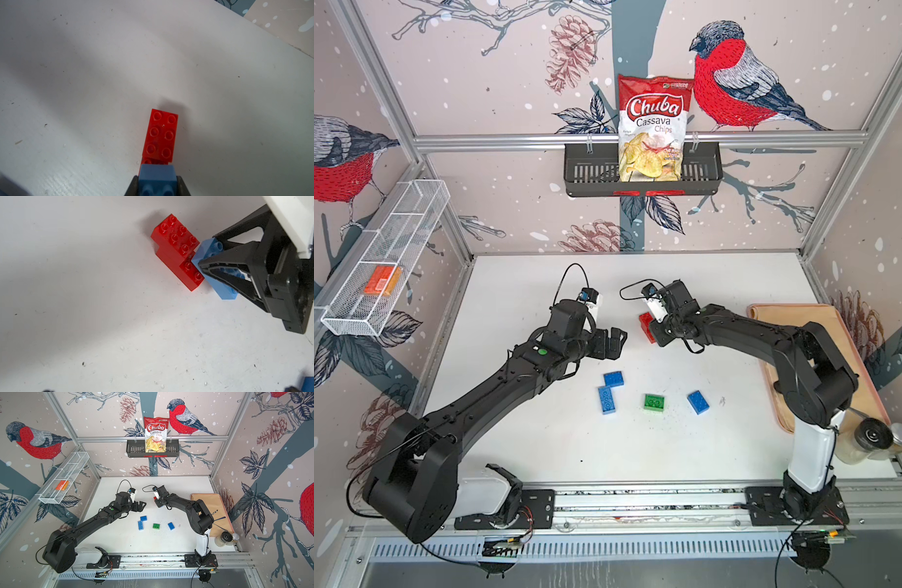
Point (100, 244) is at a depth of 27.3 cm.
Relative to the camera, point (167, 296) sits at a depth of 28.0 cm.
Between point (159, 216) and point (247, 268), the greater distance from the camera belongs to point (159, 216).
